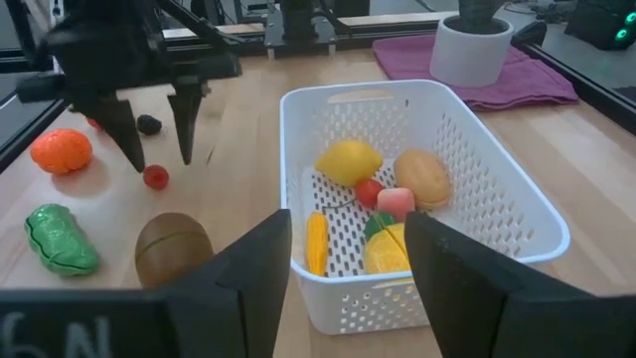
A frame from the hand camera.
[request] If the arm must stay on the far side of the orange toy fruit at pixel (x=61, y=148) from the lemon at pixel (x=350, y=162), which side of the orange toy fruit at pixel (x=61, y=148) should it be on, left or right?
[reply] Left
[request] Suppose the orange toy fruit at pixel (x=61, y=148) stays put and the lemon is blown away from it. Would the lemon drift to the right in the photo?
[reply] Yes
